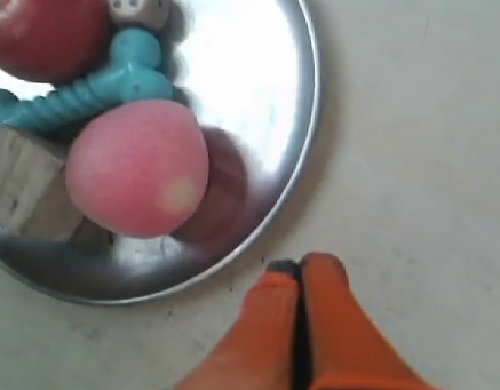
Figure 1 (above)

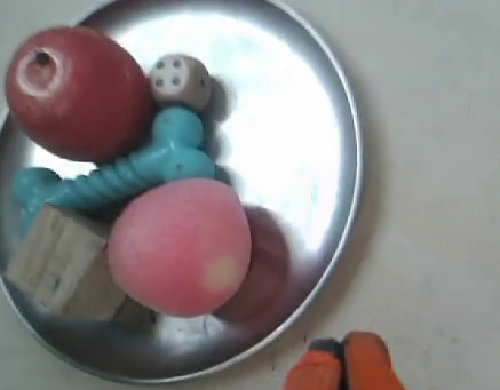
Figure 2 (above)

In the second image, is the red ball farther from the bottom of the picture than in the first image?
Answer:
No
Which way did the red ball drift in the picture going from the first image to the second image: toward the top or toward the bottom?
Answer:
Toward the bottom
